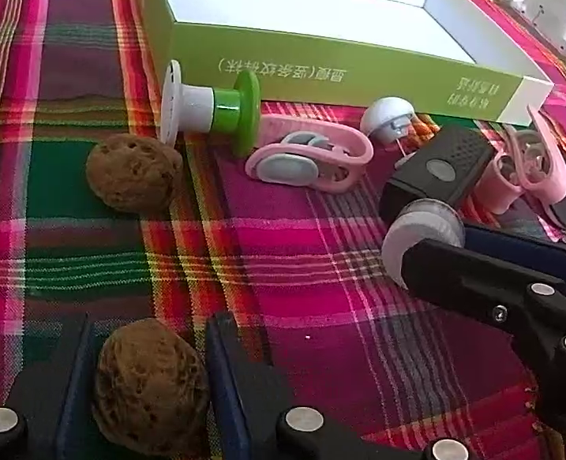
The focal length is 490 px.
Tell me how far into the scene the spot at (260, 353) sits, measured from the camera. Measure in centimeters. Just the number.
=> 13.5
Tell me how far into the scene the spot at (357, 61) sits, measured from the camera. Measure in centimeters. Just the number.
=> 20.9
Tell me how far into the scene the spot at (159, 422) sits, measured from the camera. Measure in centimeters. Just the number.
=> 10.0
Tell me how far into the scene the spot at (336, 232) sits, measured from the camera. Measure in centimeters. Just the number.
=> 17.5
Tell me how far into the scene the spot at (298, 2) sits, measured from the camera. Measure in centimeters. Just the number.
=> 29.6
Tell me how far into the scene the spot at (8, 22) sits, measured from the camera. Measure in centimeters. Just the number.
=> 20.2
Checking: how far is the spot at (121, 428) from my camera right now, in centimeters? Just the number.
=> 10.1
what is distance between the spot at (357, 61) and the spot at (8, 22)
Measure in centimeters. Just the number.
=> 17.5
